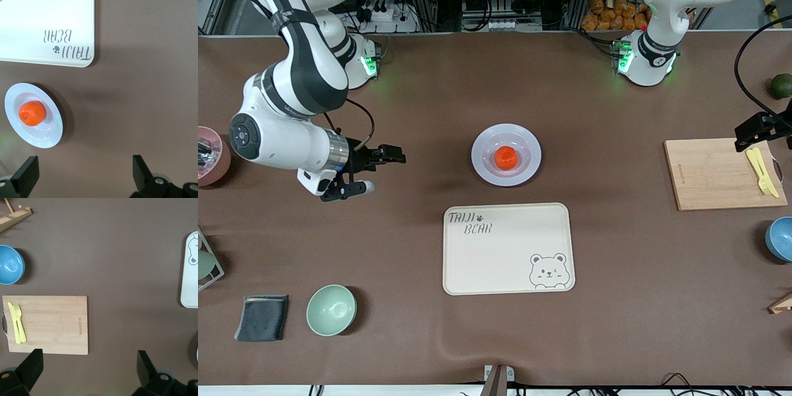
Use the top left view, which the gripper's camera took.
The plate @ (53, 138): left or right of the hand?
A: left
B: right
A
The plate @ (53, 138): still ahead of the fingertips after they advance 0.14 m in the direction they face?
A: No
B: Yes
B
